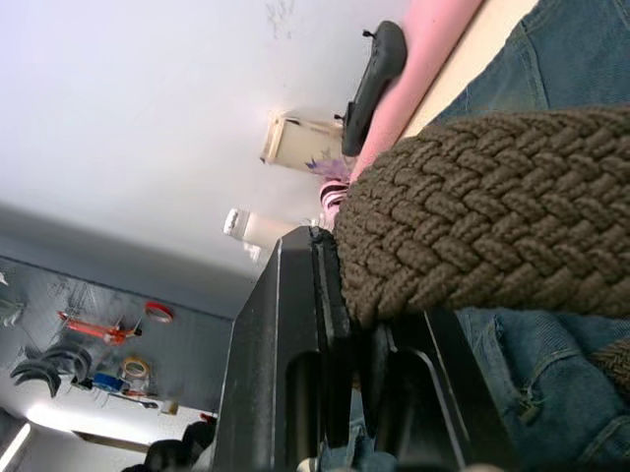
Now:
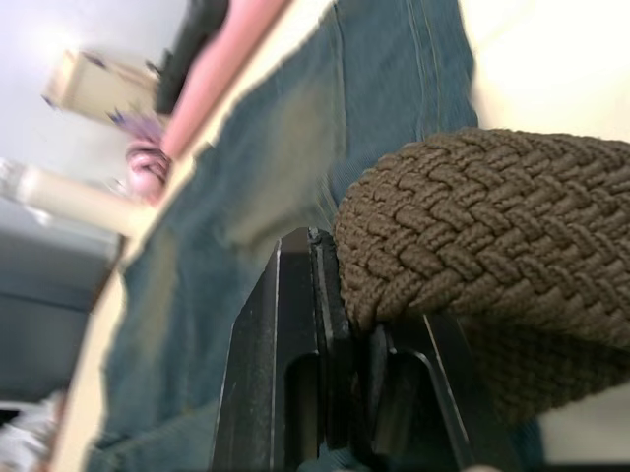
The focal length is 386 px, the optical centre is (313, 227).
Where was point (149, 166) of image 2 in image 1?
[337, 202]
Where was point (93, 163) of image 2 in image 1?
[291, 206]
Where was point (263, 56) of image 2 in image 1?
[444, 86]
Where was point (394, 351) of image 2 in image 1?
on the gripper
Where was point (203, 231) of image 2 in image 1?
hidden
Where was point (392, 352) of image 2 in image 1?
on the gripper
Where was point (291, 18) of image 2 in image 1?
[469, 46]
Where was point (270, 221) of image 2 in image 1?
hidden
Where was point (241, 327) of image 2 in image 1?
on the gripper
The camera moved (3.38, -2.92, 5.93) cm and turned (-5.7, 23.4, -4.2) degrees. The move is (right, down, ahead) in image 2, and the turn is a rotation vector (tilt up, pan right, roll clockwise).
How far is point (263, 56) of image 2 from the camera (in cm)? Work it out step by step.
Same point in image 1: (444, 86)
Lens distortion: small
With the camera's turn undone = (444, 86) rotated by (5.7, -23.4, 4.2) degrees = (295, 54)
Shift in x = 295 - 263 = 32 px
Pixels from centre = 295 - 313 = -18 px
Depth = (focal length * move right - pixels from centre * move ahead) / shift = (386 * 3.38 - (-18) * 5.93) / 32 = (1304.68 - (-106.74)) / 32 = 1411.42 / 32 = 44.1 cm
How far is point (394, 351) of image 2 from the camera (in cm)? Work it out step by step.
Same point in image 1: it moves with the camera, so can't triangulate
Depth: about 5.5 cm
